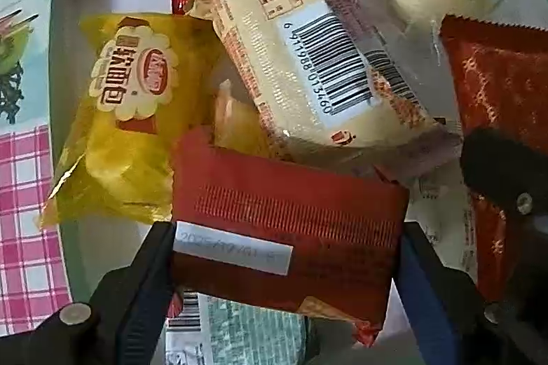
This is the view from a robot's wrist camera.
(1) Before I do anything, I need to know how wide the red snack packet near (278, 235) is. I need it in centimeters. Roughly is fine.
Solution: It measures about 4 centimetres.
(2) the depth at the white sticker near (200, 241)? I need it in centimeters. Roughly is fine.
Solution: It's about 11 centimetres away.
(3) Longest visible extent of the red snack packet near (278, 235)? I need it in centimeters. Roughly is fine.
Solution: close to 6 centimetres
